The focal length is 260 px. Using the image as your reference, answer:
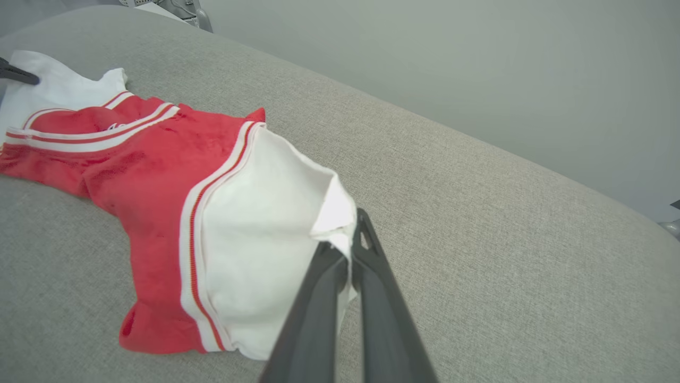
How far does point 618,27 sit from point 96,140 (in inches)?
23.48

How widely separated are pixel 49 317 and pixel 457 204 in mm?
357

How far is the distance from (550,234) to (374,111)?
0.238 metres

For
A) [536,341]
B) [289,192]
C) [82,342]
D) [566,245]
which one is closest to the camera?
[289,192]

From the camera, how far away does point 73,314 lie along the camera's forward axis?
185 mm

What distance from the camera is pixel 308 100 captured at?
337mm

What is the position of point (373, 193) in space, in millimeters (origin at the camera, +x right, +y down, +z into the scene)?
(34, 3, 260)

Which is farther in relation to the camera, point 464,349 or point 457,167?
point 457,167

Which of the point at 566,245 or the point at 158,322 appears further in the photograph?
the point at 566,245

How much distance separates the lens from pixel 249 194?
0.467ft

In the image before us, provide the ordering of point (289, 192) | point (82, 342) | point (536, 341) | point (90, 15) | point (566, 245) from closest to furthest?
point (289, 192), point (82, 342), point (536, 341), point (566, 245), point (90, 15)

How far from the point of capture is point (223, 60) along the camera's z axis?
1.212ft

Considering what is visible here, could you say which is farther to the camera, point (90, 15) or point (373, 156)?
point (90, 15)

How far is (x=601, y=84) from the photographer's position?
1.202 ft

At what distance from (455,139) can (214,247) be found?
0.307 m

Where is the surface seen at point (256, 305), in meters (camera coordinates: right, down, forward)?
(-0.042, 0.059, 0.132)

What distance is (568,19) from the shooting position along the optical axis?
1.110ft

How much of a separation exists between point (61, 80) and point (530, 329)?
1.809 feet

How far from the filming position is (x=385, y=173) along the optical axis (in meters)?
0.278

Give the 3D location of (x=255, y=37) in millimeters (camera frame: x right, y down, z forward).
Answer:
(-219, -397, 674)

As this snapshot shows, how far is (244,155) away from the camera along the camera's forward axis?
0.527ft

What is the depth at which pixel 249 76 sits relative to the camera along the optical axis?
13.86 inches

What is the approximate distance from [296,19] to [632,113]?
628 mm
